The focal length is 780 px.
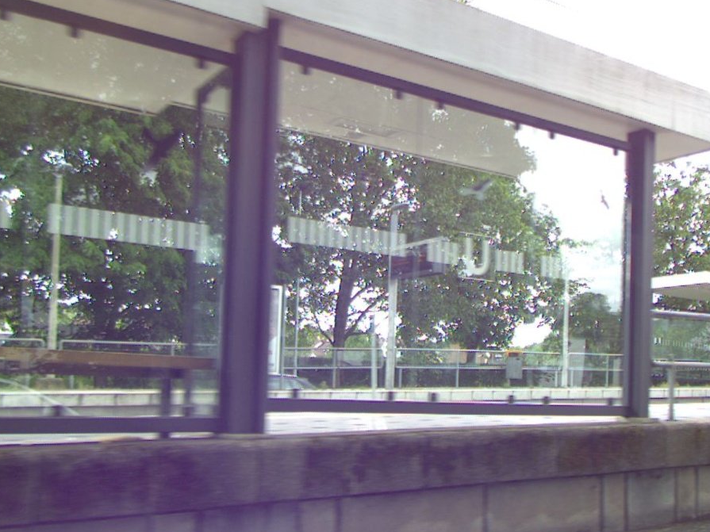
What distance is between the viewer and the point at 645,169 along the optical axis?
6586 mm

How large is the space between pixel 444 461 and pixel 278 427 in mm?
1107

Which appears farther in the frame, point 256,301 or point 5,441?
point 256,301

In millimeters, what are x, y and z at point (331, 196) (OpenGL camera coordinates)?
(-1174, 3071, -37012)

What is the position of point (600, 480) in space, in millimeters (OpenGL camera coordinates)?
(1887, -1594, -6002)

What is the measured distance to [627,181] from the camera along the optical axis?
665cm

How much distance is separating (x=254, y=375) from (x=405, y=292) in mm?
28807

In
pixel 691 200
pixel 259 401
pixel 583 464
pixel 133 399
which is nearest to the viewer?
pixel 259 401

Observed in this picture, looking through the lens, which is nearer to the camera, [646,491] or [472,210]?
[646,491]

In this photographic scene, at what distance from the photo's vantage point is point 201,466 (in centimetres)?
410

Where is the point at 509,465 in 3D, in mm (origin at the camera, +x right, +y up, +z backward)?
(1062, -1320, -5359)

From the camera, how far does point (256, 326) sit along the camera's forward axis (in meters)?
4.62

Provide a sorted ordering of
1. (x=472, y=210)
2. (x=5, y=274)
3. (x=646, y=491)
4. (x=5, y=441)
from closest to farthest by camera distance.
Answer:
(x=5, y=441) < (x=646, y=491) < (x=5, y=274) < (x=472, y=210)

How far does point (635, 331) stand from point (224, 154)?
376 centimetres

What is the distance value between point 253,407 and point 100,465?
1.02 meters

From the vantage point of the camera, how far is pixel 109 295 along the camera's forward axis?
2724 centimetres

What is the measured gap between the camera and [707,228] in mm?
42997

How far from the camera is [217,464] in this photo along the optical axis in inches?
164

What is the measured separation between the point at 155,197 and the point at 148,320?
255 inches

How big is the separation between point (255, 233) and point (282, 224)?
0.19 metres

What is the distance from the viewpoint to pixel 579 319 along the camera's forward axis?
5395cm

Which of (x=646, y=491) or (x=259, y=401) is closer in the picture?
(x=259, y=401)

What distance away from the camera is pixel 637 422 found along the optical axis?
20.2 ft
